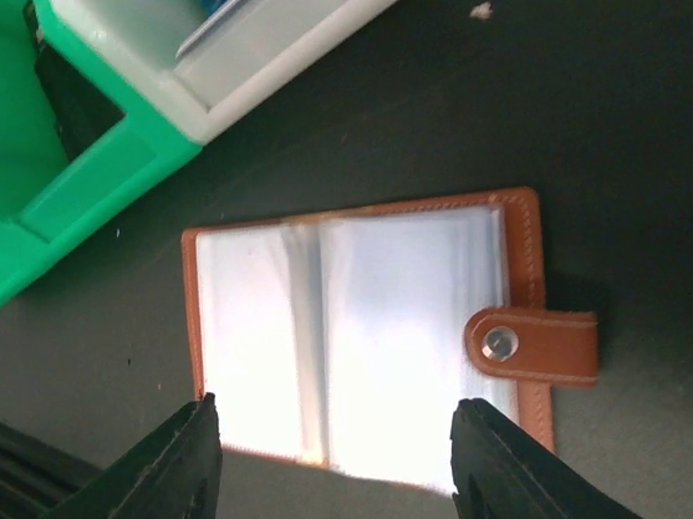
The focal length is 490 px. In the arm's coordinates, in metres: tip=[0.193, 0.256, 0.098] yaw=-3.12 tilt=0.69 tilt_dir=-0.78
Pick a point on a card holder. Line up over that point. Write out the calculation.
Card holder: at (533, 347)
Where the gripper would land: (452, 359)
Gap right in the image ≈ 0.027 m
Gap up in the image ≈ 0.007 m
Image right, in the arm's axes = (cos(yaw), sin(yaw)) = (cos(-3.12), sin(-3.12)) = (-1.000, -0.022)
Image up, in the arm's axes = (-sin(yaw), cos(yaw)) = (0.022, -1.000)
Move = gap right × image right + gap up × image up = 0.027 × (-1.000, -0.022) + 0.007 × (0.022, -1.000) = (-0.027, -0.008) m
Goal = tip + move = (0.193, 0.256) + (-0.027, -0.008) = (0.166, 0.248) m
Distance to move = √((-0.027)² + (-0.008)²) = 0.028 m
Lined up before moving (within 0.02 m)? 0.028 ≥ 0.02, so no
